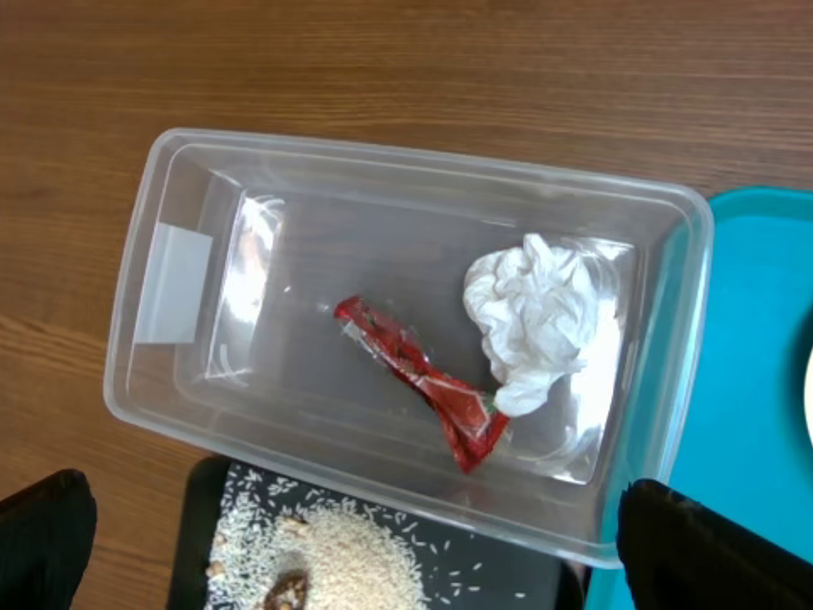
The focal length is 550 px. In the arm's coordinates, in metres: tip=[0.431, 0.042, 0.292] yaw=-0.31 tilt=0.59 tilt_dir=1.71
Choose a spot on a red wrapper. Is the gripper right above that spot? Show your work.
Red wrapper: pixel (471, 422)
Where the gripper would land: (471, 389)
Gap right in the image: about 0.000 m
Gap up in the image: about -0.022 m
Image right, in the arm's axes = (cos(yaw), sin(yaw)) = (cos(-0.31), sin(-0.31)) = (0.952, -0.305)
Image up, in the arm's axes = (-sin(yaw), cos(yaw)) = (0.305, 0.952)
Move = gap right * image right + gap up * image up = 0.000 * (0.952, -0.305) + (-0.022) * (0.305, 0.952) = (-0.007, -0.021) m
Target = tip + move = (0.431, 0.042) + (-0.007, -0.021) = (0.424, 0.021) m
Distance to move = sqrt((-0.007)^2 + (-0.021)^2) = 0.022 m
Lined up (within 0.02 m)? 0.022 >= 0.02, so no
